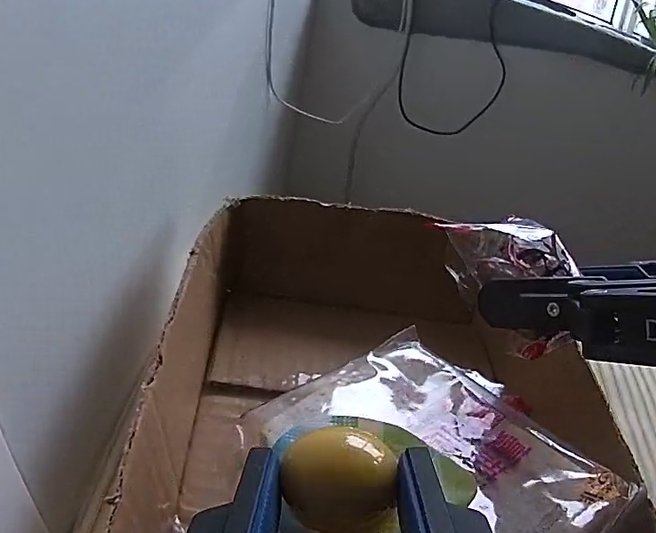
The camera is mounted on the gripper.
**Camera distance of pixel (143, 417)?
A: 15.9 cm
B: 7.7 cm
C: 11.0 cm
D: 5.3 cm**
A

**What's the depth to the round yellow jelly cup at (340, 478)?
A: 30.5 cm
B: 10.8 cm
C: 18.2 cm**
B

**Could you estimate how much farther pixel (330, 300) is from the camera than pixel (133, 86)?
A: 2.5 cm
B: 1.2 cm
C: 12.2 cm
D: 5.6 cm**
C

